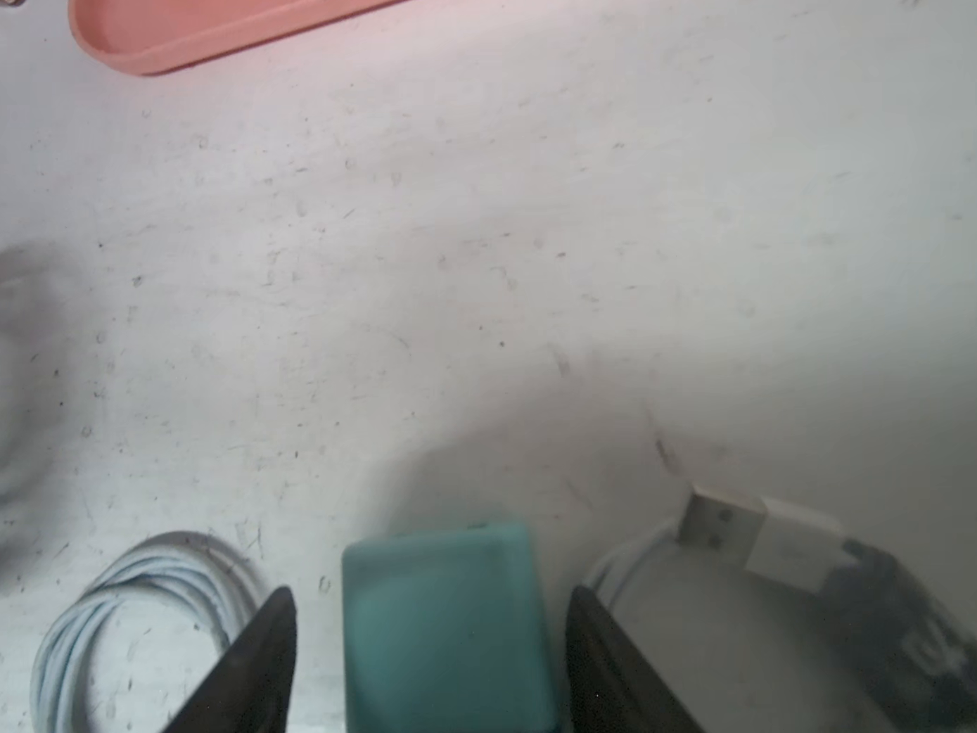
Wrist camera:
The side offset from the fingertips to the pink tray seen at (174,17) works out to 0.098 metres to the left.
The side offset from the fingertips to the teal cube charger seen at (451,693) works out to 0.003 metres to the right.
Judging by the wrist camera, the tool tip reaches alignment with the pink tray seen at (174,17) by moving up.
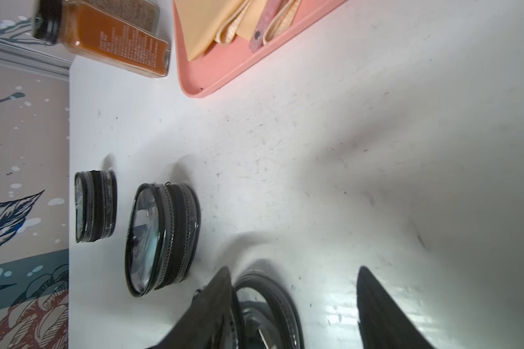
The side offset from the fingertips to the lid seen at (47,10) works out to 0.214 metres to the left.
Judging by the wrist camera, the tool tip reaches alignment with the lid seen at (47,10) by moving up.
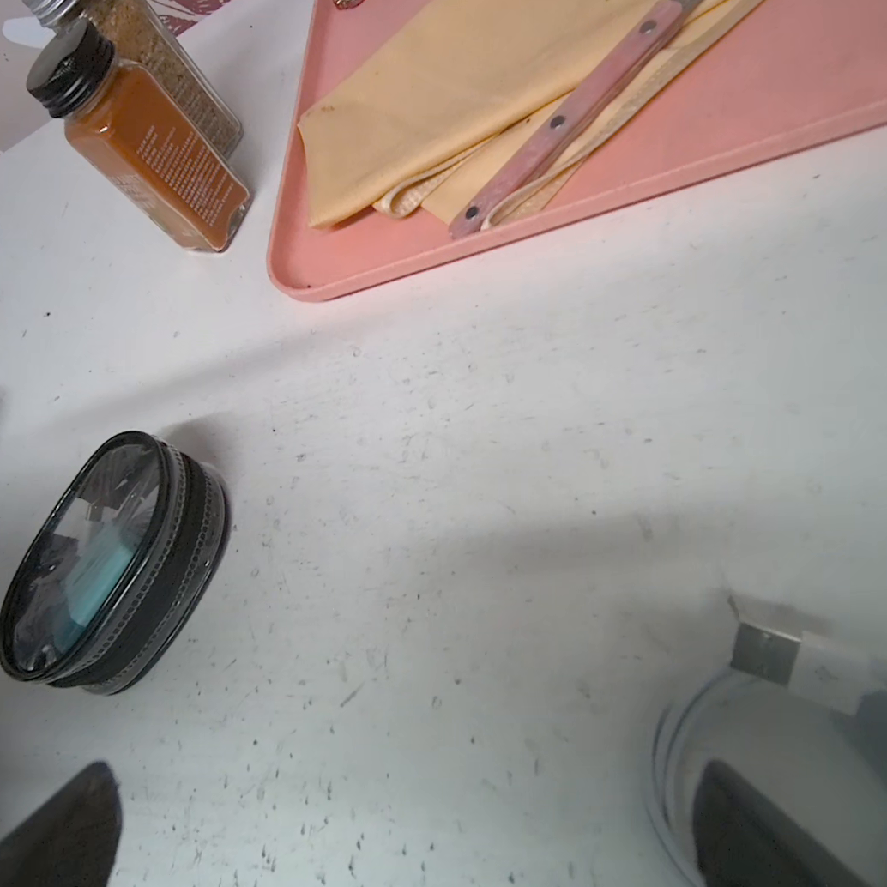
The side offset from the fingertips to the lid seen at (76,59) works out to 0.149 metres to the left.
Judging by the wrist camera, the tool tip reaches alignment with the lid seen at (76,59) by moving up.
